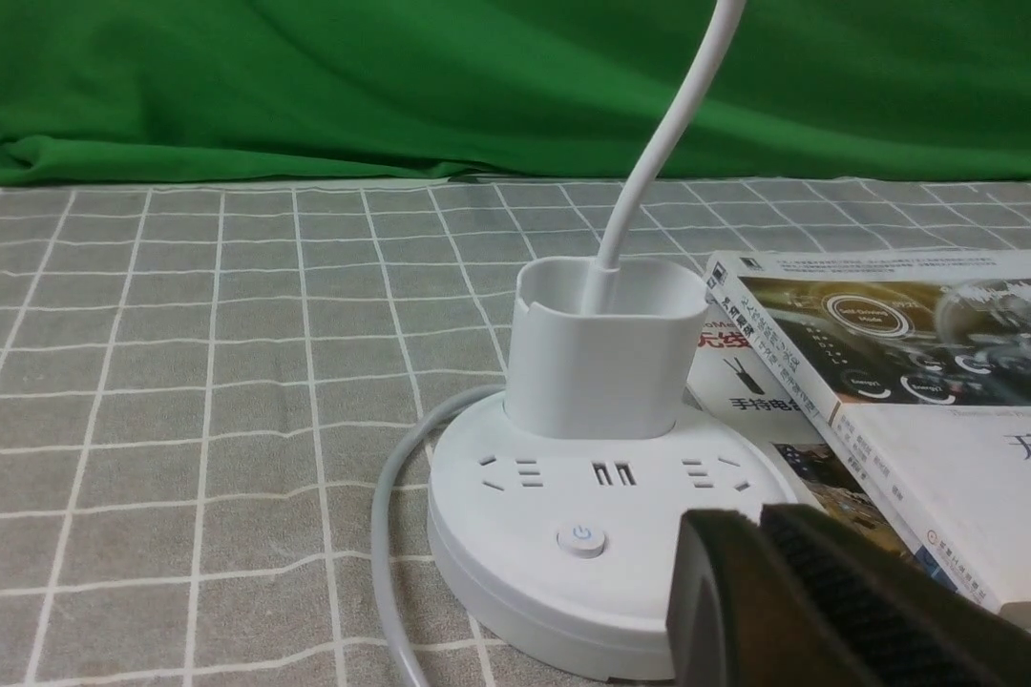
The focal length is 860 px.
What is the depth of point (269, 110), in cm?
60.5
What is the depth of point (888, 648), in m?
0.087
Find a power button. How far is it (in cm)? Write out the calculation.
Pixel: (578, 537)
Edges: (557, 540), (605, 540)
Size in pixels = 605 - 557 = 48 px
True size ≈ 1.6 cm
Depth = focal length · true size / size in pixels = 860 · 1.6 / 48 = 28.7 cm
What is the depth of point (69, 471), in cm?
34.5
